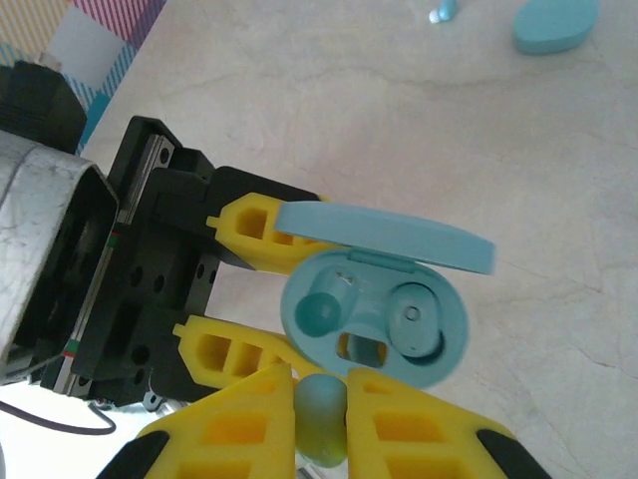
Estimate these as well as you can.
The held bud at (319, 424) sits 8.1 centimetres from the camera.
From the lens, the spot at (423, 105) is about 37.5 centimetres away.
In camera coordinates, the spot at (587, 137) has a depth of 31.4 centimetres.
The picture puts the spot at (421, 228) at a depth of 8.9 centimetres.
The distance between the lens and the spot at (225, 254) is 15.4 centimetres.
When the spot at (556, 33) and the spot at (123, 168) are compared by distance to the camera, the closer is the spot at (123, 168).
